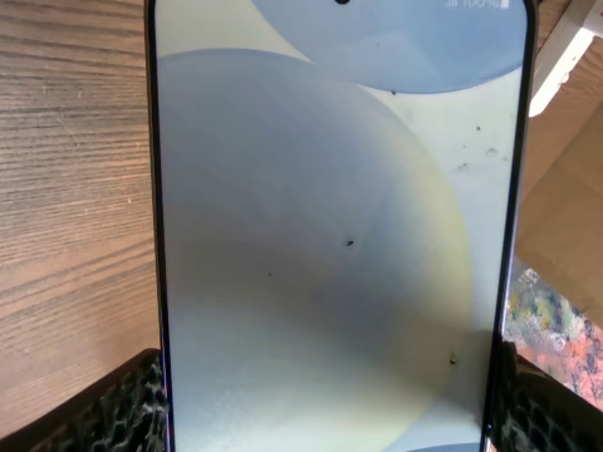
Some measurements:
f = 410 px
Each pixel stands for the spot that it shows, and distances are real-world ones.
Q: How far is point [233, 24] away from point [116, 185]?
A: Roughly 7.0 in.
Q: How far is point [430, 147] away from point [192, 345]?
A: Roughly 2.5 in.
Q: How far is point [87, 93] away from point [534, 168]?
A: Roughly 31.1 in.
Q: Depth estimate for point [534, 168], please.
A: Roughly 29.7 in.
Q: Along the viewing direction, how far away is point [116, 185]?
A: Roughly 8.9 in.
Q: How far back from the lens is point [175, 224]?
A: Roughly 3.2 in.
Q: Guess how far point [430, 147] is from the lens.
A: Roughly 3.0 in.
